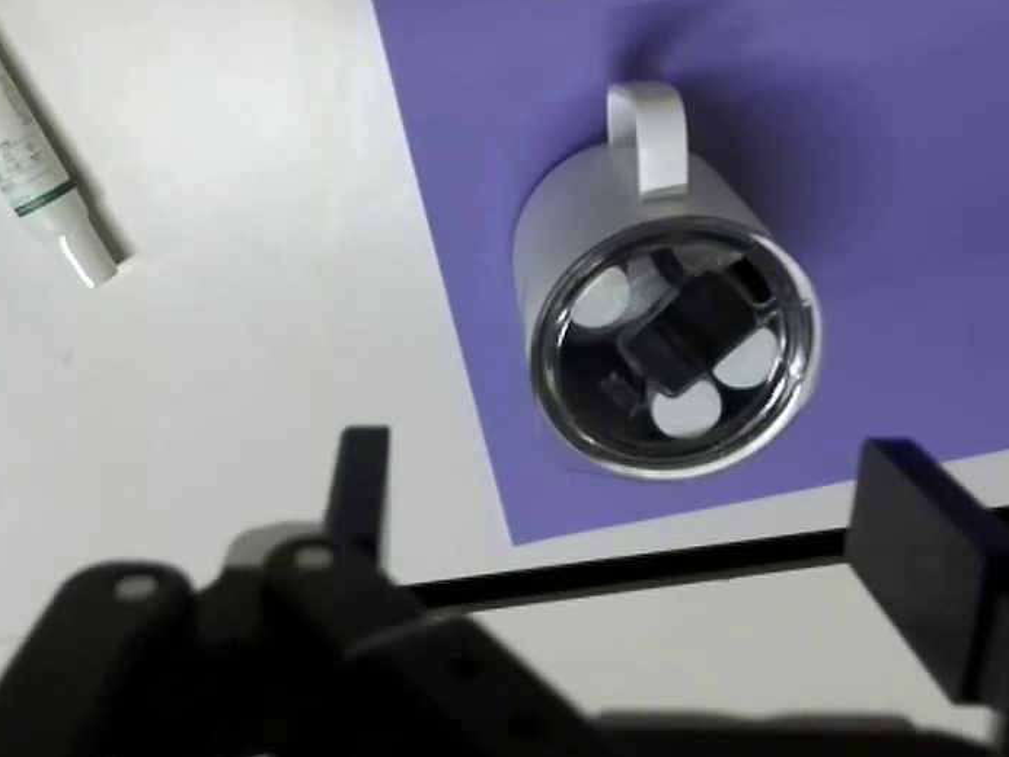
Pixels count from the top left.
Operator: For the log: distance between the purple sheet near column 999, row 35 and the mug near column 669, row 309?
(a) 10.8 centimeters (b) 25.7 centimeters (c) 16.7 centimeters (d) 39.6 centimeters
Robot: c
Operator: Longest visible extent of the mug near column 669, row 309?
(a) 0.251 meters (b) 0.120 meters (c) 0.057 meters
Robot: b
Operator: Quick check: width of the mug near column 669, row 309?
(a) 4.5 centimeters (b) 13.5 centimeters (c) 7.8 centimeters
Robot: c
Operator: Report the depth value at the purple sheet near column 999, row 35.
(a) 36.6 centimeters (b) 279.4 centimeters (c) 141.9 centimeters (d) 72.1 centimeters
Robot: a
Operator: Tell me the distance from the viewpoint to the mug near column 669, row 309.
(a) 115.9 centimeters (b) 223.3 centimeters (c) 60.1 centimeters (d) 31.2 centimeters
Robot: d
